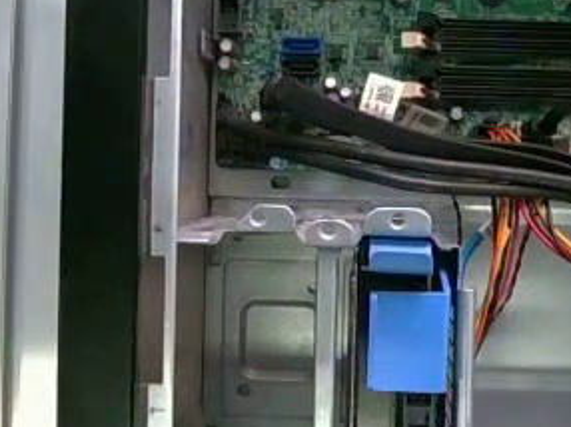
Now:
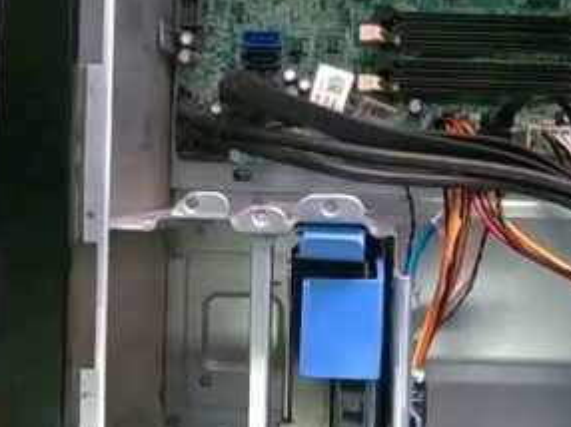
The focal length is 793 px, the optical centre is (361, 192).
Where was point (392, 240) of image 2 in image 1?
[456, 252]
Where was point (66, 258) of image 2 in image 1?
[135, 272]
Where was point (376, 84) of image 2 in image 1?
[418, 92]
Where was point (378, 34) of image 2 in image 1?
[420, 41]
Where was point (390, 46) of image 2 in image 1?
[430, 53]
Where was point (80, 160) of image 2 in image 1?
[148, 173]
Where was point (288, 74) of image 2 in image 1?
[329, 82]
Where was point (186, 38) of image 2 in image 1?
[226, 45]
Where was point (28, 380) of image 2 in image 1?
[98, 395]
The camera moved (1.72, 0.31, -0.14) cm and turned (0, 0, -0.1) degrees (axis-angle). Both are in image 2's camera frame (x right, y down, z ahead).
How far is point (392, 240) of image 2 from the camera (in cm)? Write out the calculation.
In image 1: (456, 252)
Lens distortion: small
Corrected for the turn = (456, 252) rotated by (0, 0, 0.1) degrees = (456, 252)
Disparity in x = 456 - 392 = 64 px
Pixels from centre = 456 - 361 = 95 px
Depth = (focal length * move right - pixels from centre * move ahead) / disparity = (793 * 1.72 - 95 * (-0.14)) / 64 = (1363.96 - (-13.3)) / 64 = 1377.26 / 64 = 21.5 cm
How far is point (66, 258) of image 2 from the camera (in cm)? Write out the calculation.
In image 1: (135, 272)
Lens distortion: small
Corrected for the turn = (135, 272) rotated by (0, 0, 0.1) degrees = (135, 272)
Disparity in x = 135 - 66 = 69 px
Pixels from centre = 135 - 361 = -226 px
Depth = (focal length * move right - pixels from centre * move ahead) / disparity = (793 * 1.72 - (-226) * (-0.14)) / 69 = (1363.96 - 31.64) / 69 = 1332.32 / 69 = 19.3 cm
